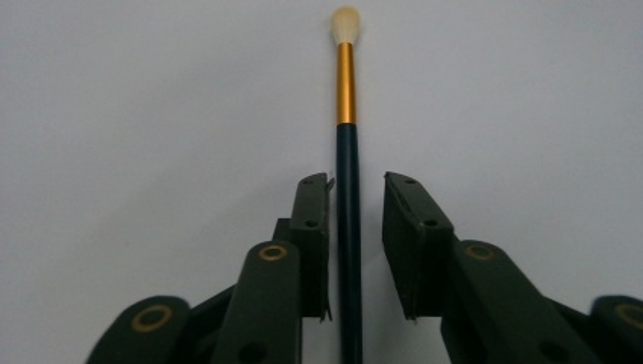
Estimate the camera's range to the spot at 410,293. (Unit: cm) From the viewpoint of this photo, the spot at 410,293 is 7.6 centimetres away.
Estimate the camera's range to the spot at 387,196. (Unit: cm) From the viewpoint of this photo, the spot at 387,196 is 9.2 centimetres away.
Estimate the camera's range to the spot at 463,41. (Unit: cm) From the viewpoint of this photo, the spot at 463,41 is 13.5 centimetres away.
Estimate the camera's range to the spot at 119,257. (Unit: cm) From the viewpoint of this photo, the spot at 119,257 is 11.2 centimetres away.
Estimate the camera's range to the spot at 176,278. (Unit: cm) From the viewpoint of this photo, the spot at 176,278 is 11.0 centimetres away.
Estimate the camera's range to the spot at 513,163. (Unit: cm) From the viewpoint of this photo, the spot at 513,163 is 11.8 centimetres away.
